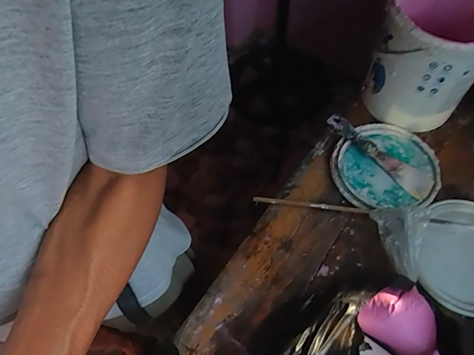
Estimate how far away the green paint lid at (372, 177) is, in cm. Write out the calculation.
Edges: (330, 162), (438, 162)
Real size parallel to the image plane ≈ 18.2 cm
Size in pixels = 438 - 330 = 108 px
Focal length ≈ 360 px
Depth = focal length · real size / size in pixels = 360 · 18.2 / 108 = 60.7 cm
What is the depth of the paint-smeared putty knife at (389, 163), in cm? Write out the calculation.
Edges: (326, 122), (430, 192)
Real size parallel to the image plane ≈ 21.1 cm
Size in pixels = √((430 - 326)² + (192 - 122)²) = 125 px
Depth = focal length · real size / size in pixels = 360 · 21.1 / 125 = 60.8 cm
